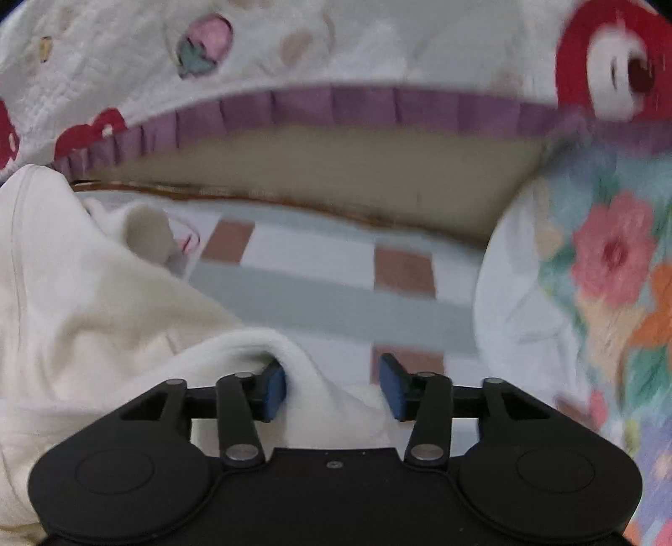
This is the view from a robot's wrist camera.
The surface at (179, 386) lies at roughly 83 mm from the camera.
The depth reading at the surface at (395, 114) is 260 mm.
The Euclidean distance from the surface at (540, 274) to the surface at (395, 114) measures 252 mm.
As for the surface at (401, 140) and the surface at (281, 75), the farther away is the surface at (401, 140).
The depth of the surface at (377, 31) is 210 mm.
